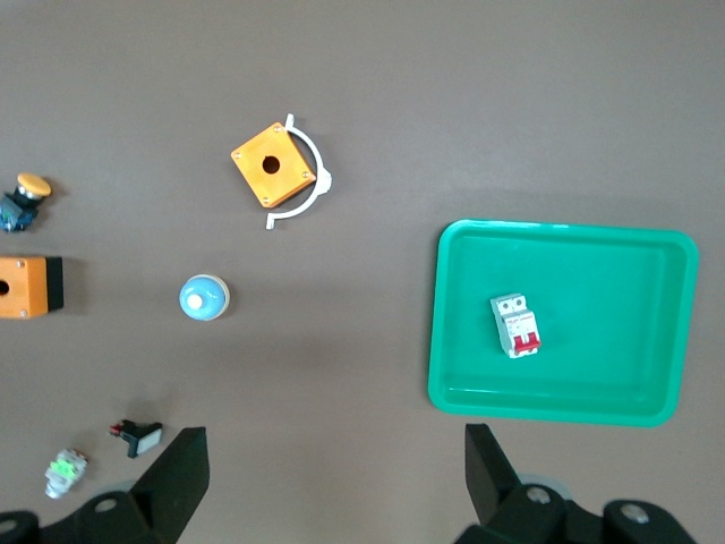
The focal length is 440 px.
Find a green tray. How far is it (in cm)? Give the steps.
Pixel: (607, 291)
Opposite edges: (433, 314), (688, 330)
Apparent size = sqrt((688 - 433)**2 + (330 - 314)**2) = 256 px
True size ~ 32.7 cm
Distance from the camera = focal length * true size / apparent size = 440 * 32.7 / 256 = 56.2 cm
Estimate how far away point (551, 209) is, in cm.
58.4
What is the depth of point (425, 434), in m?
0.630
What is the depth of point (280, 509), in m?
0.654
